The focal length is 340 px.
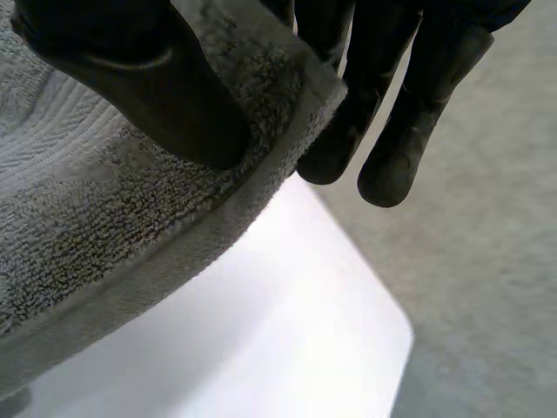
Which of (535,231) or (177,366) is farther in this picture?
(535,231)

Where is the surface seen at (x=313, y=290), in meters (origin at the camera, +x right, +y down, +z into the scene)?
(0.064, 0.142, 0.577)

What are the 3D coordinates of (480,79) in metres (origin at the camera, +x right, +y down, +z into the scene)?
(0.339, -0.208, 0.560)

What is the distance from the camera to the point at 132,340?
362 millimetres

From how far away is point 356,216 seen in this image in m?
0.73

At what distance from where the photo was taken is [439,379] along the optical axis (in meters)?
0.72

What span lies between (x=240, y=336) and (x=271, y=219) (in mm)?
224

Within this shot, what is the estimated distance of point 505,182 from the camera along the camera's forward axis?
0.58 meters

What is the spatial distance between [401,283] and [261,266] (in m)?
0.35

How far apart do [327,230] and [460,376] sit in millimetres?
405

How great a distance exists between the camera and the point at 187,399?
0.37 m

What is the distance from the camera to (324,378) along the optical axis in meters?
0.49

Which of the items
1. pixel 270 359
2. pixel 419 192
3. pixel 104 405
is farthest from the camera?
pixel 419 192

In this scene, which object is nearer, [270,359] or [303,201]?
[270,359]

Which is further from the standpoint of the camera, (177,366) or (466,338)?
(466,338)

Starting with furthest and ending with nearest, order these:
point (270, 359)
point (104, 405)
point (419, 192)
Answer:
1. point (419, 192)
2. point (270, 359)
3. point (104, 405)

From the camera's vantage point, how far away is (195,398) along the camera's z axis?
371mm

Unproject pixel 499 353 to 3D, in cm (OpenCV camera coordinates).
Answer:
(42.7, 28.2, 64.7)

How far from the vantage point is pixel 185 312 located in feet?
1.35

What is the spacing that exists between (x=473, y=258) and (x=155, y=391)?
57.2cm

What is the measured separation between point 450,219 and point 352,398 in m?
0.36

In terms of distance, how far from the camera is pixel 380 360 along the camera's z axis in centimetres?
59.1

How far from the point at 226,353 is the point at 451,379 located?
0.55 metres
